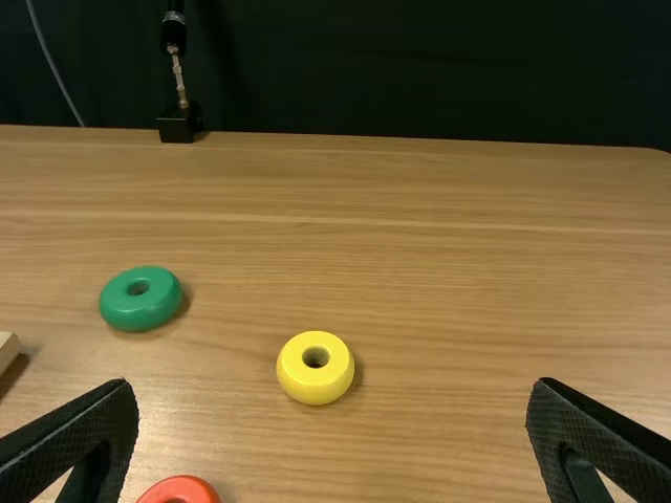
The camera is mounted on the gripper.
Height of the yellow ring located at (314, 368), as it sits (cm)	2.2
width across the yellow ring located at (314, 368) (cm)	4.7
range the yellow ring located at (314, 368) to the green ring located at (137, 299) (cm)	14.1
